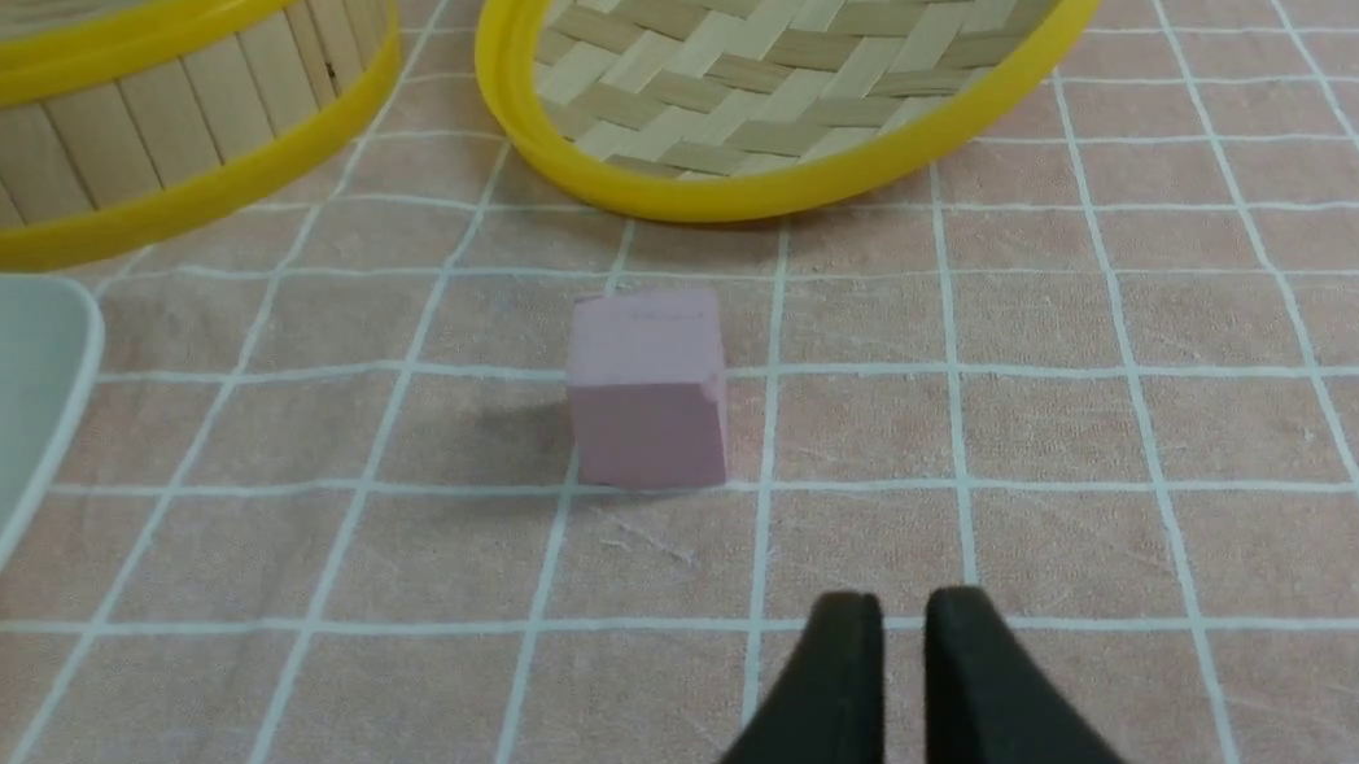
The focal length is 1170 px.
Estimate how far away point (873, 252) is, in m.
0.360
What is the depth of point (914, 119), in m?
0.345
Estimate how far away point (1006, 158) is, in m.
0.395
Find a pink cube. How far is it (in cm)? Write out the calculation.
Pixel: (646, 350)
Edge pixels: (641, 293), (652, 488)
Size in the image = sqrt((652 - 641)^2 + (488 - 293)^2) = 195 px
Actual size ≈ 4.7 cm
Depth = focal length * actual size / size in the image = 1170 * 4.7 / 195 = 28.2 cm
